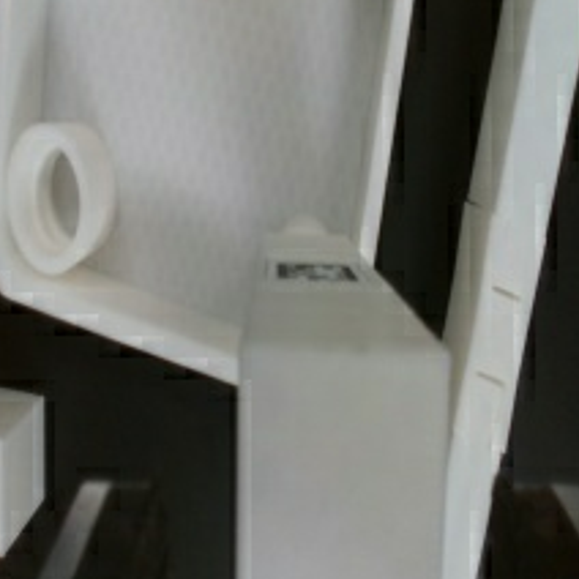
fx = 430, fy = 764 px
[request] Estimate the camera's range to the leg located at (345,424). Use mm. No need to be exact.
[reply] About 64 mm
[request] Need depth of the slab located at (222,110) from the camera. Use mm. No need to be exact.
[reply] About 190 mm
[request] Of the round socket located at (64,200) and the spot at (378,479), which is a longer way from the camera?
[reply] The round socket located at (64,200)
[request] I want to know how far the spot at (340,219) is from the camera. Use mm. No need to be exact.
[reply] About 192 mm
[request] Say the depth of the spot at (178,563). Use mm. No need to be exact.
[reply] About 218 mm
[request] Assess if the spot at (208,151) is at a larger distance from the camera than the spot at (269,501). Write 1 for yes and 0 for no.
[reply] 1
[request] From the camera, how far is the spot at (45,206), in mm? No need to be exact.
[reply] About 184 mm
